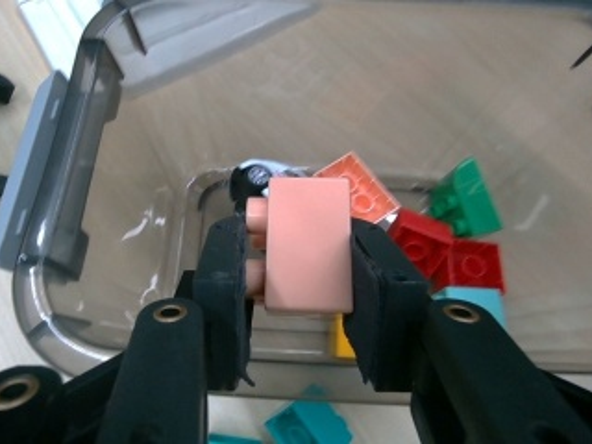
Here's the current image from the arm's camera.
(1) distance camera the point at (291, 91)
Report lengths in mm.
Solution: 314 millimetres.
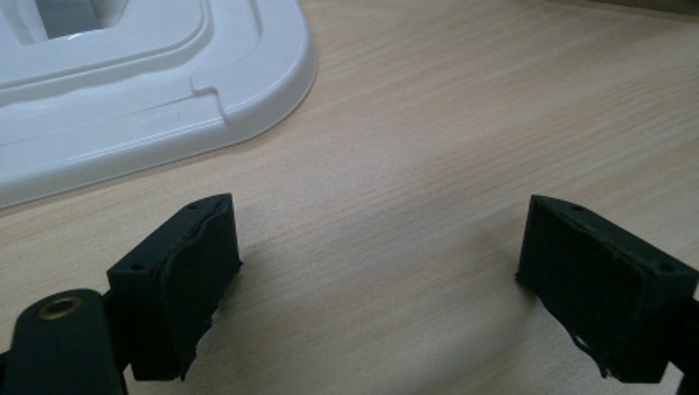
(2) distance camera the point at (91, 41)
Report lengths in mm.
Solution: 130 millimetres.
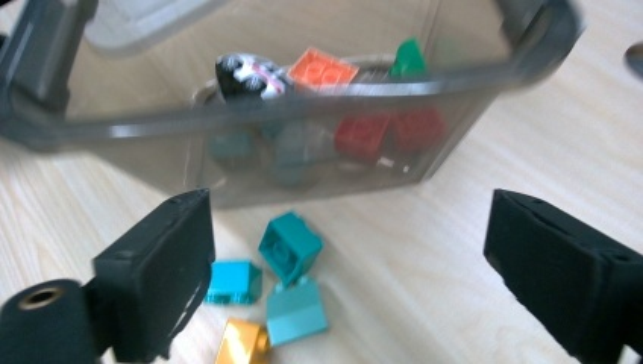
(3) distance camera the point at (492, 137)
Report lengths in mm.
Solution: 251 millimetres.
